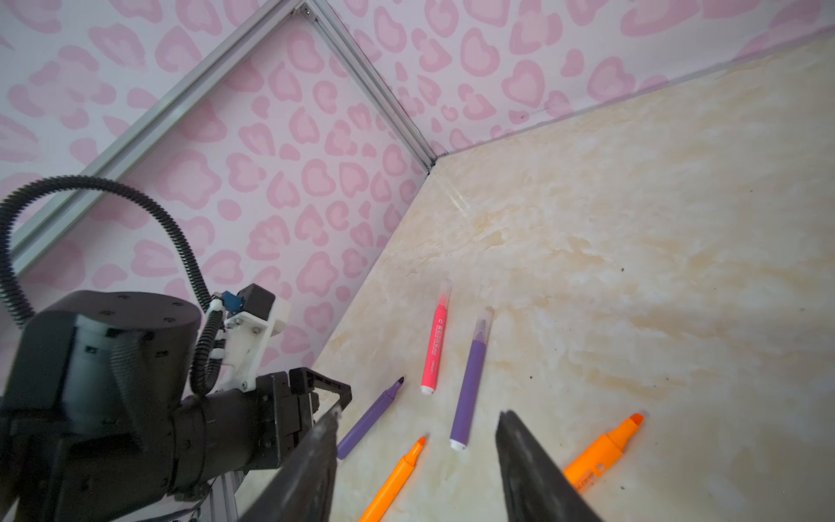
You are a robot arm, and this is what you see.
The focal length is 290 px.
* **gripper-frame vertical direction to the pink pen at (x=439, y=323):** down
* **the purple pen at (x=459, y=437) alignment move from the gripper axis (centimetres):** 4.3 right, 16.7 down
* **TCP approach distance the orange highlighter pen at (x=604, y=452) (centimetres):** 5.9
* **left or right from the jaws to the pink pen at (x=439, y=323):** right
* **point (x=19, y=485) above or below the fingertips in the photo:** below
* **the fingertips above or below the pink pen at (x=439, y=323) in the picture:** below
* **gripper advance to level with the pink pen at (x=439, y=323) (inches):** 9.2
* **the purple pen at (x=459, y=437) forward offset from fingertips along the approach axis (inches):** 4.3
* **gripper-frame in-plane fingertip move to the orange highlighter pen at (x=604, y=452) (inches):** 5.1 right, 4.2 down
